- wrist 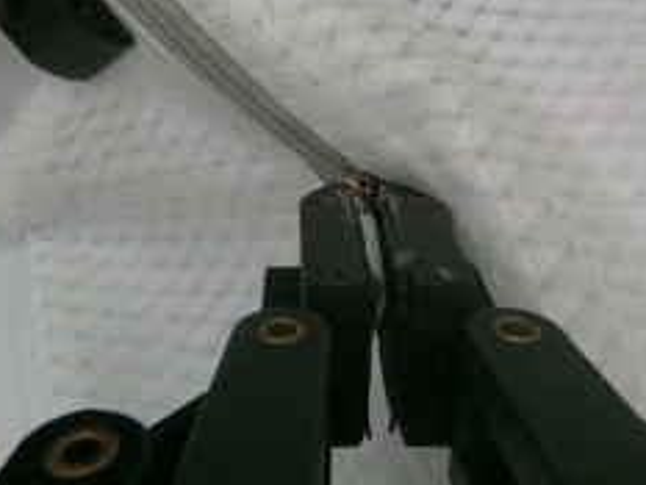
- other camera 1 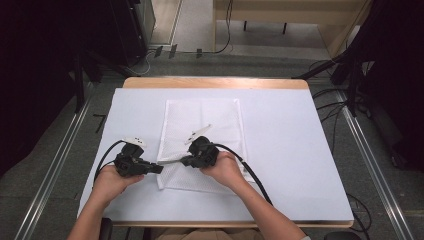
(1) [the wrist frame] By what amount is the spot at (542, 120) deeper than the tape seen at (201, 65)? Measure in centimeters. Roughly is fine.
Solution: 3
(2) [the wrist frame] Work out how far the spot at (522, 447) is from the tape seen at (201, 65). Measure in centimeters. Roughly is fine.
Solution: 7
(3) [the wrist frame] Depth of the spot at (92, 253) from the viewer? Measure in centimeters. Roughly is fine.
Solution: 15
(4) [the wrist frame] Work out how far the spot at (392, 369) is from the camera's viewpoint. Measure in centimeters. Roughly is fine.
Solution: 8
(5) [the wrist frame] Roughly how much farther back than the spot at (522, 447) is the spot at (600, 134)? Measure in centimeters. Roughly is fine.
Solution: 7
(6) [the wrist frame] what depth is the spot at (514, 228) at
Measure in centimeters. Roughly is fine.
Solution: 10
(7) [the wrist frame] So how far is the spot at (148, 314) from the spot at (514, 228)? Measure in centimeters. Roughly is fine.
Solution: 8
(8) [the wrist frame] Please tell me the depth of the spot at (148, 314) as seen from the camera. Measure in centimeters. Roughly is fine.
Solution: 14
